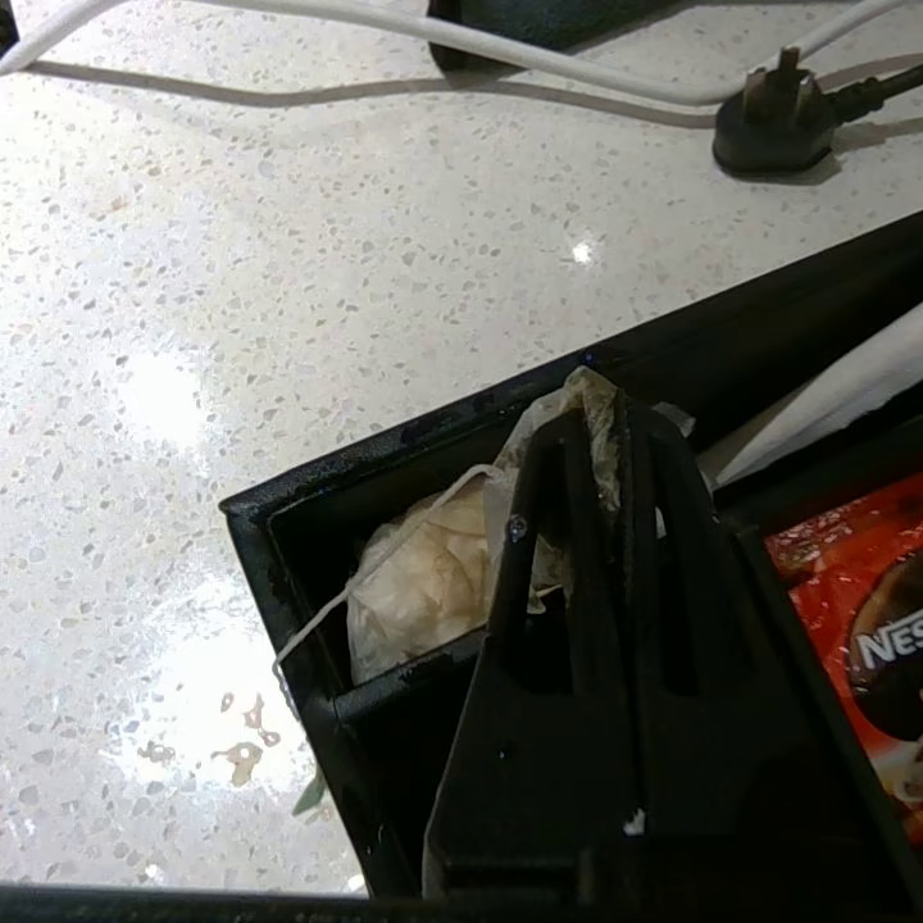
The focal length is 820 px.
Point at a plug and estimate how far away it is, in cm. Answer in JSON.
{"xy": [774, 119], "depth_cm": 26.8}
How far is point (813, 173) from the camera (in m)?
0.284
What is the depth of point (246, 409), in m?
0.235
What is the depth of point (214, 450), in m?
0.230
